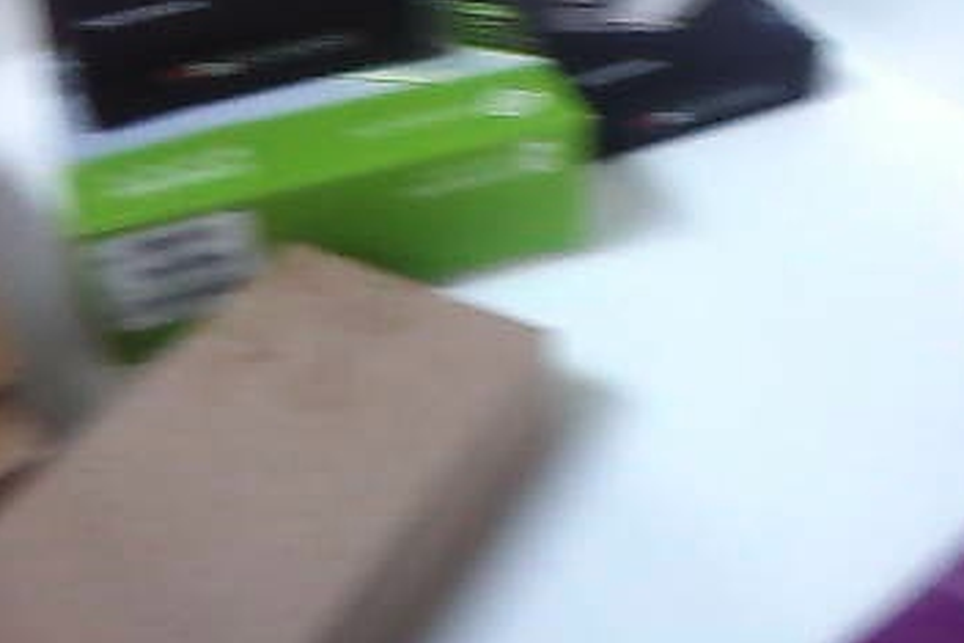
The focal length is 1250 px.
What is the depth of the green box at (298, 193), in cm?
32.5
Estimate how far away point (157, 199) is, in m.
0.311
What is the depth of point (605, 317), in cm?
35.1
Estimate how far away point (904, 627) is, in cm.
28.0
